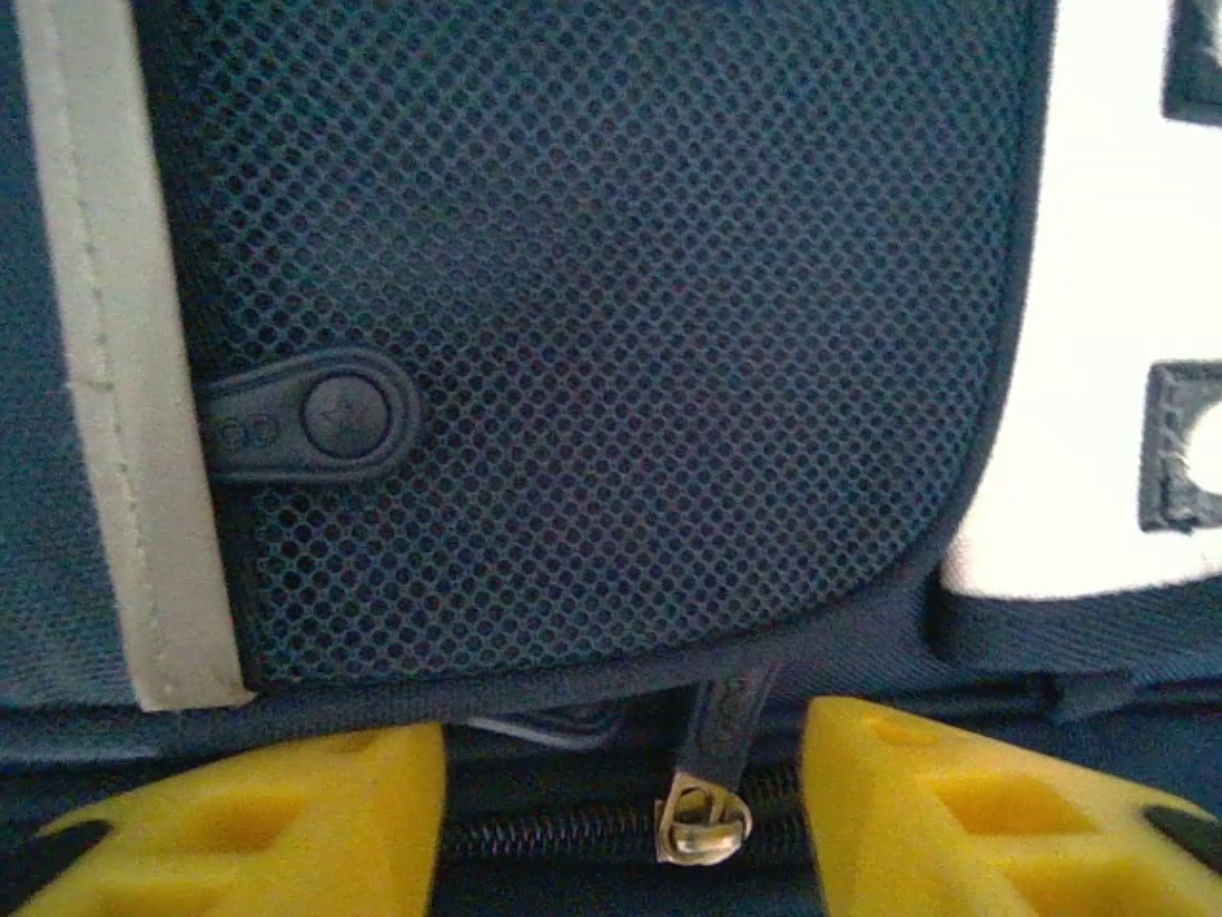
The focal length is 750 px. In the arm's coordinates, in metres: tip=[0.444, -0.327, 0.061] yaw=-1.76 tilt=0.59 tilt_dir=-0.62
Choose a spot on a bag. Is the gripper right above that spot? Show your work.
Bag: pixel (575, 383)
Going straight down, the gripper lands at: (624, 736)
Gap right in the image: about -0.009 m
Gap up in the image: about 0.042 m
Image right, in the arm's axes = (cos(yaw), sin(yaw)) = (cos(-1.76), sin(-1.76)) = (-0.188, -0.982)
Image up, in the arm's axes = (-sin(yaw), cos(yaw)) = (0.982, -0.188)
Move = gap right * image right + gap up * image up = -0.009 * (-0.188, -0.982) + 0.042 * (0.982, -0.188) = (0.043, 0.001) m
New position = tip + move = (0.444, -0.327) + (0.043, 0.001) = (0.487, -0.326) m
Length of the move = sqrt(0.043^2 + 0.001^2) = 0.043 m
Lined up (within 0.02 m)? 0.043 >= 0.02, so no
